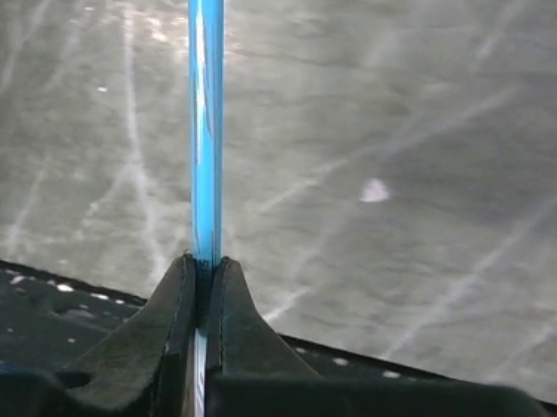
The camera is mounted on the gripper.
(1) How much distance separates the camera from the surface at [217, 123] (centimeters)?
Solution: Roughly 12.1 cm.
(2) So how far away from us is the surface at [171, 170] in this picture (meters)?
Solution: Roughly 0.213 m.
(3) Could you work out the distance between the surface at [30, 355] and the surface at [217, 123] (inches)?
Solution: Roughly 8.0 in.
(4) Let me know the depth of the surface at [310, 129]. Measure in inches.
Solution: Roughly 7.8 in.
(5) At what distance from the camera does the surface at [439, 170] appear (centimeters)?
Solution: Roughly 19.7 cm.
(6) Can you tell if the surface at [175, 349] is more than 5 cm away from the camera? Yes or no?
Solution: Yes.
